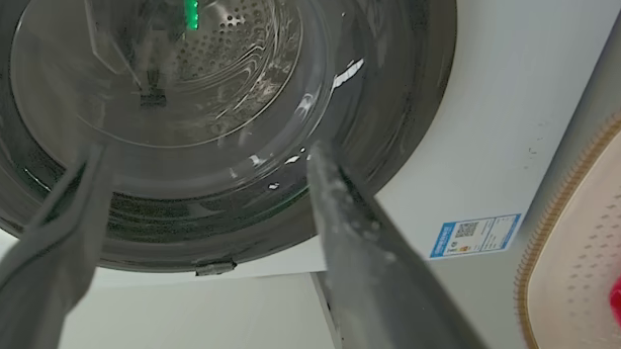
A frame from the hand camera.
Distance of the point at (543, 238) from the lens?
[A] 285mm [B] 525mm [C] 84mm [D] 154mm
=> B
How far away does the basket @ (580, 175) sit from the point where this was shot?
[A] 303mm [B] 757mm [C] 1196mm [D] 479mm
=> D
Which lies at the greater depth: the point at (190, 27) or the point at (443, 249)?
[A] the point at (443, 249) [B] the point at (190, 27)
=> A
